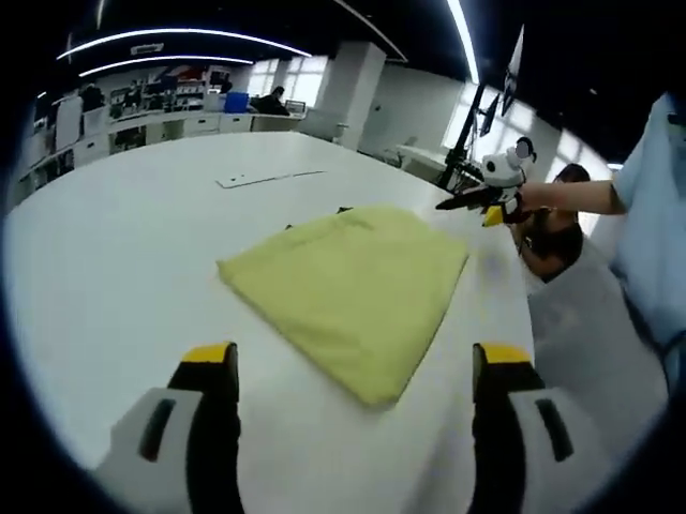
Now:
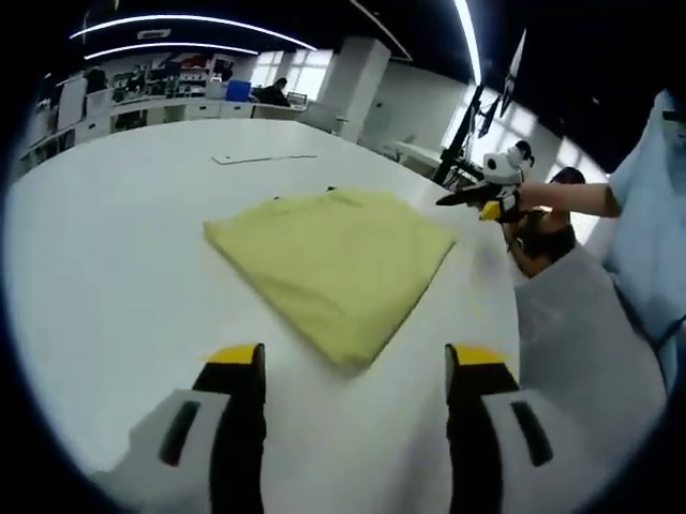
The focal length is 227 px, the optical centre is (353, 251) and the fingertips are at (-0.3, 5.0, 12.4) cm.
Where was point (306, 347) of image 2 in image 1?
[335, 389]
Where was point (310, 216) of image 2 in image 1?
[325, 245]
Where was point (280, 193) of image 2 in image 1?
[291, 220]
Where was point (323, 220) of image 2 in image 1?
[338, 247]
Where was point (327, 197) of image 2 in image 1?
[340, 220]
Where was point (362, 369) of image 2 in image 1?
[391, 404]
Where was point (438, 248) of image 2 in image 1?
[455, 265]
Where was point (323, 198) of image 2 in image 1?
[336, 222]
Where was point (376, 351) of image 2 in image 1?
[404, 385]
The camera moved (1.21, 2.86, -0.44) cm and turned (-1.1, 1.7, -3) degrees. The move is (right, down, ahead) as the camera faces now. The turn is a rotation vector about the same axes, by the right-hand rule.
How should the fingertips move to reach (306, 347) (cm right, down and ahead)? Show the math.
In image 1: (335, 389)
Lens distortion: too large to triangulate
Depth by eye ≈ 14.9 cm
Right of the camera ≈ -3.4 cm
Down from the camera ≈ 6.9 cm
Offset = (right, down, depth) - fingertips = (-3.4, 6.9, 14.9) - (-0.3, 5.0, 12.4) = (-3.1, 1.9, 2.5) cm
Would the fingertips close on that exact spot? no
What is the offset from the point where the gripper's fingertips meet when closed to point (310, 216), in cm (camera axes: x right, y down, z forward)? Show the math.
In image 1: (325, 245)
Lens distortion: small
Without the rotation = (325, 245) rotated by (1.1, -1.7, 3) degrees = (319, 239)
Shift in y = 239 - 216 = 23 px
Pixels from centre = 239 - 251 = -12 px
Depth = (focal length * move down - pixels from centre * move ahead) / shift = (227 * 2.86 - (-12) * (-0.44)) / 23 = (649.22 - 5.28) / 23 = 643.94 / 23 = 28.0 cm
Right of the camera ≈ -5.5 cm
Down from the camera ≈ -4.4 cm
Offset = (right, down, depth) - fingertips = (-5.5, -4.4, 28.0) - (-0.3, 5.0, 12.4) = (-5.2, -9.4, 15.6) cm
Would the fingertips close on that exact spot? no
